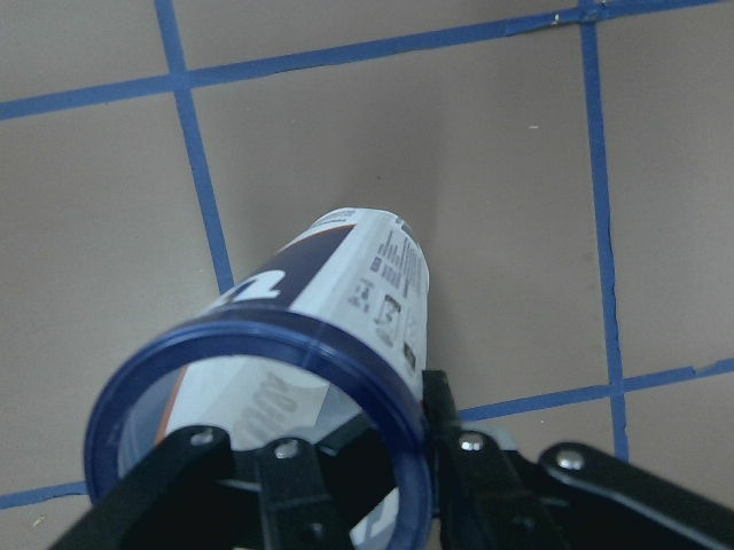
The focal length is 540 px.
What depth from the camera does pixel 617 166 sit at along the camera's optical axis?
336 mm

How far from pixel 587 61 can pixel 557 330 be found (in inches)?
6.64

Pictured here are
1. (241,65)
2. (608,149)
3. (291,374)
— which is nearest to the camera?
(291,374)

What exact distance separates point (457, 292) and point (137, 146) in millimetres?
212

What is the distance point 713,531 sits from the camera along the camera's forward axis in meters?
0.09

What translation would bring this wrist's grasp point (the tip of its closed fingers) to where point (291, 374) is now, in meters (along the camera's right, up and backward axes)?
(-0.043, 0.001, -0.039)

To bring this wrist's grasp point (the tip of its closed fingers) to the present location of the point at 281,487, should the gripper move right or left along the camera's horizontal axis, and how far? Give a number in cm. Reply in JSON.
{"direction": "left", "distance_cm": 2.9}

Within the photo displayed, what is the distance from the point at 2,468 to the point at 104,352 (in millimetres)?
104

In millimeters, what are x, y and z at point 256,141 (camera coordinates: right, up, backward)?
(-71, 78, -318)

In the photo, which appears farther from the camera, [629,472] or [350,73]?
[350,73]

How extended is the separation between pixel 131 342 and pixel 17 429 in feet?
0.31

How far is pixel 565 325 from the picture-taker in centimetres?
35.2

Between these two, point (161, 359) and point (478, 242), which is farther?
point (478, 242)

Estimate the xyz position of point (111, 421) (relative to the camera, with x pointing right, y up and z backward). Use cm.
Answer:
(-6.6, -3.7, -13.4)

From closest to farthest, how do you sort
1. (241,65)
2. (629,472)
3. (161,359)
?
(629,472) → (161,359) → (241,65)

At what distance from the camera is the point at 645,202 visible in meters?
0.34

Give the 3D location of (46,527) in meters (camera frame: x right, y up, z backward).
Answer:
(-0.217, -0.168, -0.351)

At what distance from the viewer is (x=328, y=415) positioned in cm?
19.6

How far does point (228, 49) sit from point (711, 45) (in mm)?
292

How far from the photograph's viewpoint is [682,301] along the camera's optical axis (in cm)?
35.5

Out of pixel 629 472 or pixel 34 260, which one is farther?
pixel 34 260

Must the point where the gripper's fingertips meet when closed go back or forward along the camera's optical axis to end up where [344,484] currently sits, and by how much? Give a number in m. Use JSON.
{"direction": "back", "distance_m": 0.059}

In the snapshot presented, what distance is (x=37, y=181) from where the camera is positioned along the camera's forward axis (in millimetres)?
313

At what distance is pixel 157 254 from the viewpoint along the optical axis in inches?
12.81

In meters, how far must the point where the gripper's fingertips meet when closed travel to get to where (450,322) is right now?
0.19

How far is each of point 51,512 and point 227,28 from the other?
0.33 m

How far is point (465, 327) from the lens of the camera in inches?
13.66
